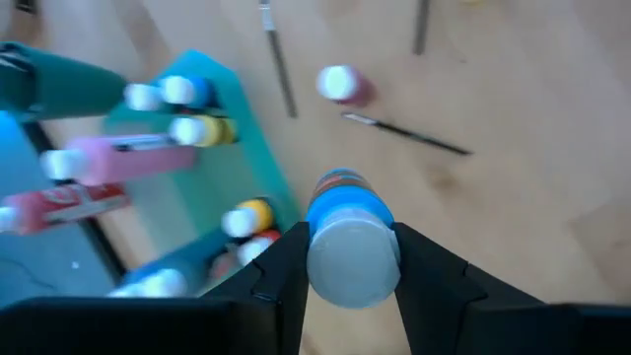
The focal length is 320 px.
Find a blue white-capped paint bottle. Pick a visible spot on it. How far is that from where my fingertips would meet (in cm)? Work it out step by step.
Where the fingertips would meet: pixel (348, 236), depth ~ 11.0 cm
Blue white-capped paint bottle: pixel (347, 213), depth ~ 9.6 cm
Ahead = object depth - fingertip depth = 9.6 - 11.0 = -1.4 cm
Right of the fingertips ~ -0.1 cm
Down from the fingertips ~ -0.9 cm
Straight-line distance = sqrt(ahead**2 + right**2 + down**2) = sqrt((-1.4)**2 + (-0.1)**2 + (-0.9)**2) = 1.7 cm
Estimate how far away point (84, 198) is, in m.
0.421
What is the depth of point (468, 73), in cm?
31.5
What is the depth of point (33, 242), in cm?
58.4
